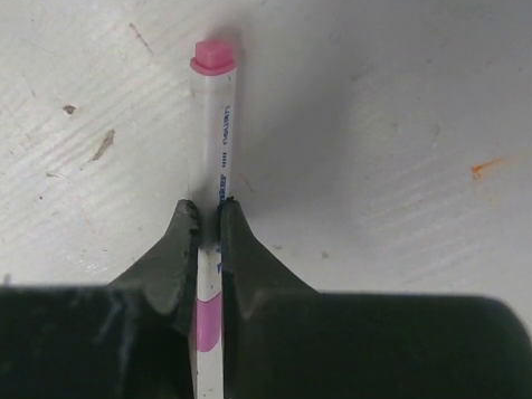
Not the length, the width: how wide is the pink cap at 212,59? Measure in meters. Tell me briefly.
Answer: Probably around 0.011 m.
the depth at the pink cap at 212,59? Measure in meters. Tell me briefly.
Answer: 0.117 m from the camera.
